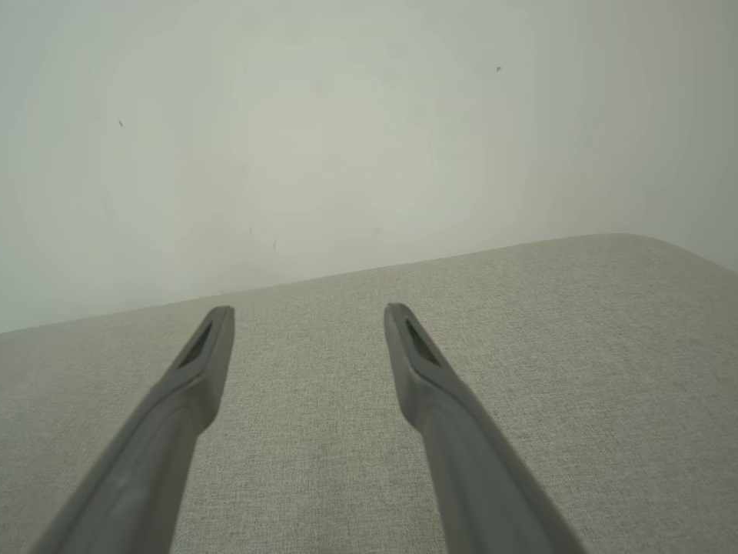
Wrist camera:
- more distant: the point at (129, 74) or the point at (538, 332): the point at (129, 74)
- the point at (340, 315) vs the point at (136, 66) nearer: the point at (340, 315)
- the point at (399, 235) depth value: 0.653 m
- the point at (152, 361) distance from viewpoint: 0.340 m
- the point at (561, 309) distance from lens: 0.338 m
